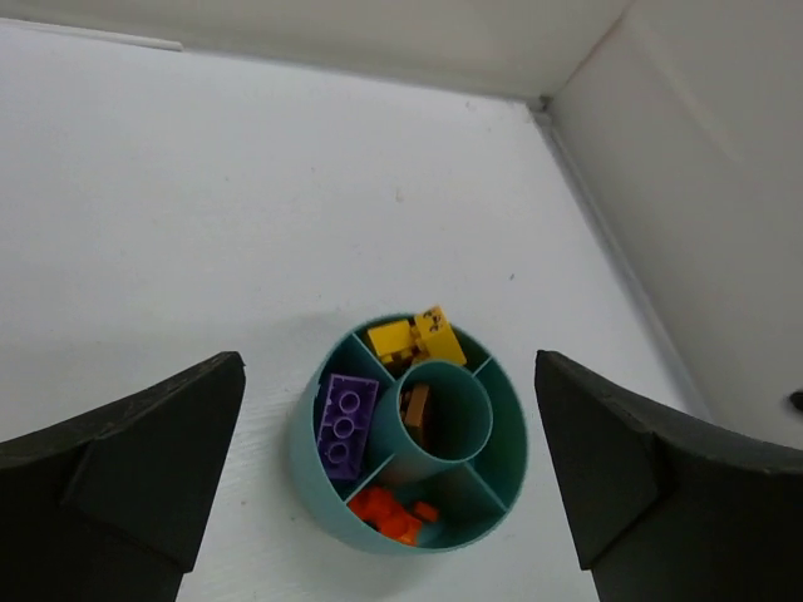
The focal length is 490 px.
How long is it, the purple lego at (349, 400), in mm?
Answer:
63 millimetres
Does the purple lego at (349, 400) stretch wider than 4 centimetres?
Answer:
no
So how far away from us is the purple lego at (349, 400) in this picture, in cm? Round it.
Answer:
30 centimetres
